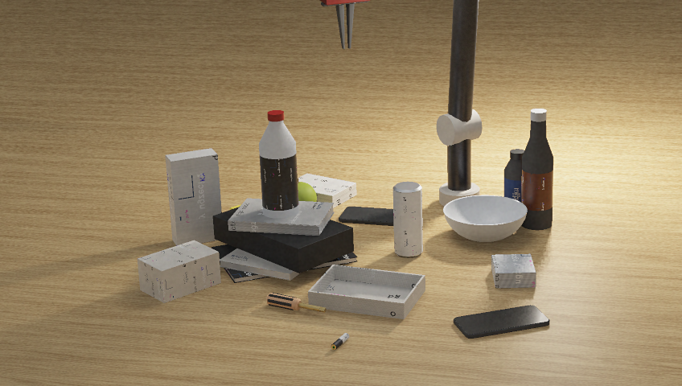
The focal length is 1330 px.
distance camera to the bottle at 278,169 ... 2.40 m
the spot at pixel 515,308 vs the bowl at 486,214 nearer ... The spot at pixel 515,308
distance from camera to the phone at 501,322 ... 2.18 m
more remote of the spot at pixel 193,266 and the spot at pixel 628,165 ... The spot at pixel 628,165
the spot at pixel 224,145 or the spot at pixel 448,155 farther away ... The spot at pixel 224,145
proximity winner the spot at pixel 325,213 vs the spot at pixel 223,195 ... The spot at pixel 325,213
